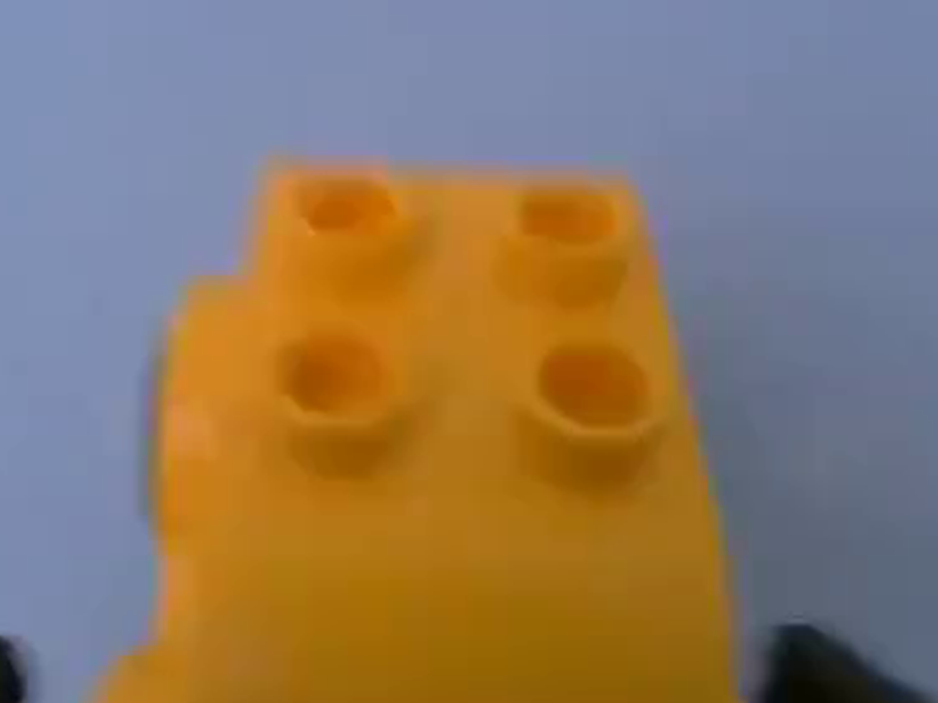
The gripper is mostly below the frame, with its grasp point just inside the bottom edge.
To line the hand up with the pale-yellow studded plastic block seen at <433, 671>, how far left or right, and how far up or down? Answer in a sentence.

Aligning the claw with the pale-yellow studded plastic block seen at <433, 671> in the gripper frame takes 0.1 in to the right and 1.3 in up.

Say the depth of the pale-yellow studded plastic block seen at <433, 671>. Answer in a sentence.

The pale-yellow studded plastic block seen at <433, 671> lies at roughly 2.0 in from the camera.

